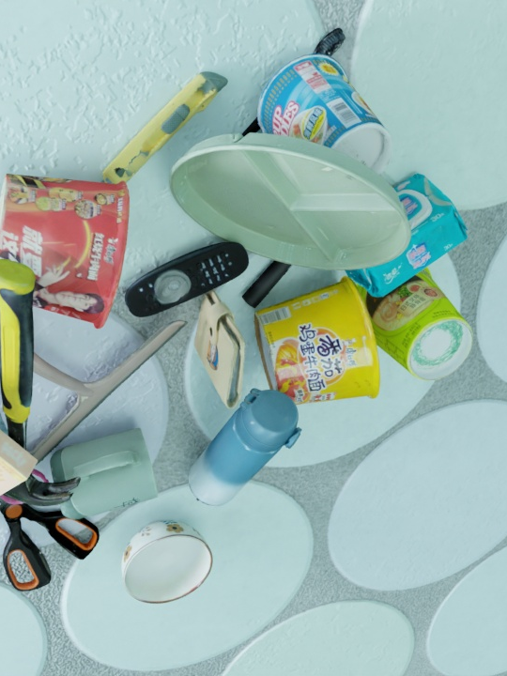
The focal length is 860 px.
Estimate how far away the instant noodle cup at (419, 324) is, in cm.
96.6
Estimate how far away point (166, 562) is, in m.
1.043
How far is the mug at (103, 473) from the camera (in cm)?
94.8
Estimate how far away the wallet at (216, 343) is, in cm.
89.8
